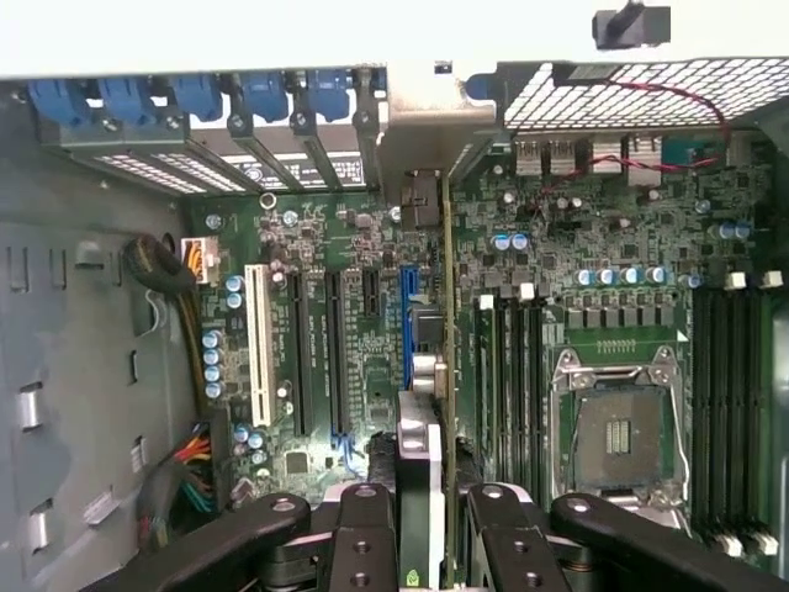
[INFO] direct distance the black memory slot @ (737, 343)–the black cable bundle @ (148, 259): 31 centimetres.
